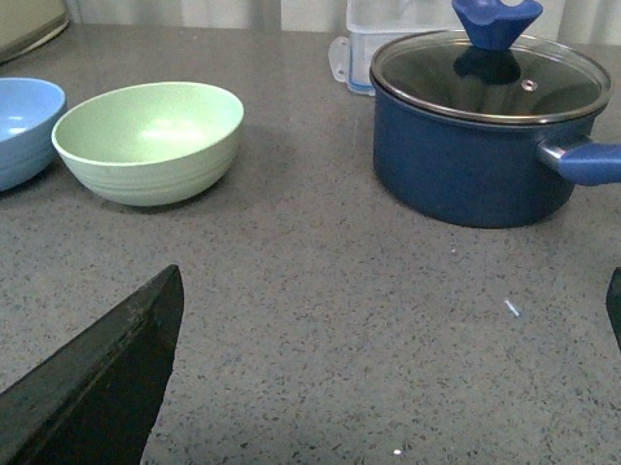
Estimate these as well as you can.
Q1. Pushing the long handle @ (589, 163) from its right side in the image, would it travel toward the middle or the edge of the photo?
A1. The middle

Q2. Swinging the camera right or left would put the long handle farther from the centre of view. Which is it?
A2. Left

